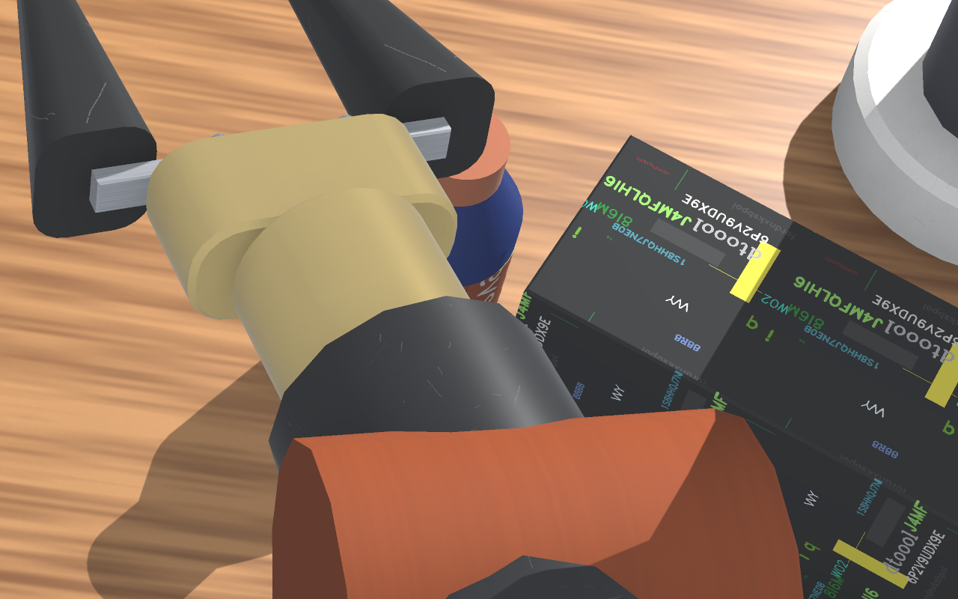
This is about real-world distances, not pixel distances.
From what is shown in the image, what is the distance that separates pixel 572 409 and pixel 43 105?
0.162 metres

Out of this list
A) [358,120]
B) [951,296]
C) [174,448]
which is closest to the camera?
[358,120]

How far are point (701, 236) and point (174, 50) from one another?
26.6cm

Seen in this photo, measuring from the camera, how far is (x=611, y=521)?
1.879 ft

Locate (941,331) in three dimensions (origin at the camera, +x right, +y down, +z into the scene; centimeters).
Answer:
(12.5, 0.9, 75.1)

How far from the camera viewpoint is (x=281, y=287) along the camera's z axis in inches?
25.69

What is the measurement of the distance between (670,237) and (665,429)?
0.162 meters

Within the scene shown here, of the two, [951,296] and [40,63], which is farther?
[951,296]

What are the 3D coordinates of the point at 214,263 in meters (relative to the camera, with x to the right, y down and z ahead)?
(-0.064, -0.009, 0.668)

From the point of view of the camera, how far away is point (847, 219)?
961 millimetres

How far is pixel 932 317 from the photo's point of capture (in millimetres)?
753

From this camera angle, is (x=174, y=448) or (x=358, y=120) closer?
(x=358, y=120)

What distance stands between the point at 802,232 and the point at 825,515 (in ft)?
0.260

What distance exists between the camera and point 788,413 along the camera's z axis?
726mm

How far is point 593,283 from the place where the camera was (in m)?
0.739

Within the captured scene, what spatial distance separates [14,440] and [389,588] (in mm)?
322

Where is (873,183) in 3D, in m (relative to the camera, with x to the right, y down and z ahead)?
(0.135, -0.040, 0.953)

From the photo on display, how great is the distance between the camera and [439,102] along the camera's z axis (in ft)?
2.366

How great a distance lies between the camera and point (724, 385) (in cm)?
72.7

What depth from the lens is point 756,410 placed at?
28.52 inches

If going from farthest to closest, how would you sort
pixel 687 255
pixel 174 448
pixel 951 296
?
1. pixel 951 296
2. pixel 174 448
3. pixel 687 255

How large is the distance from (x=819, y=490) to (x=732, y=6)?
31.9cm
